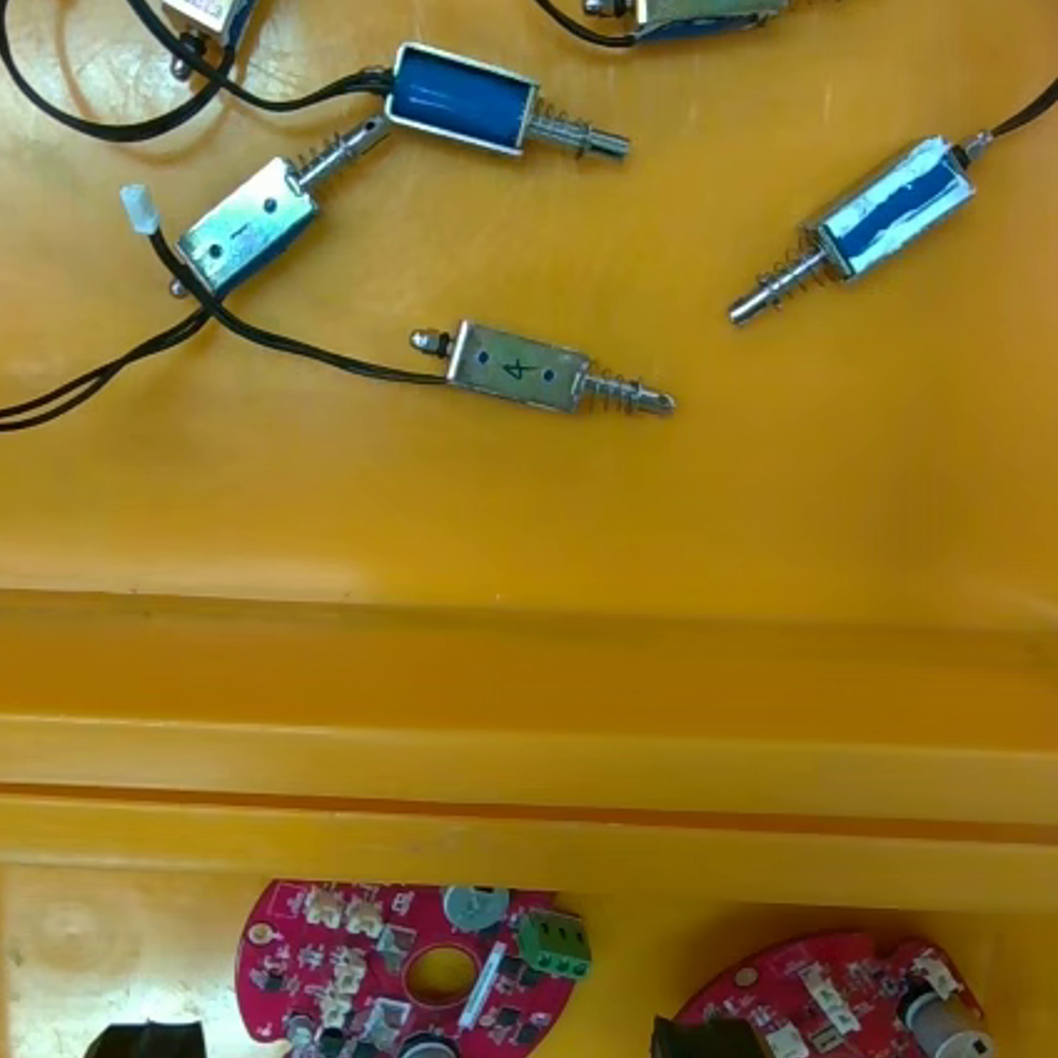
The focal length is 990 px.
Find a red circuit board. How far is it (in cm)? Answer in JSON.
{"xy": [353, 959], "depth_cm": 25.3}
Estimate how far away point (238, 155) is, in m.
0.22
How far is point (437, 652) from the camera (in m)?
0.23
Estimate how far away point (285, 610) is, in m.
0.24
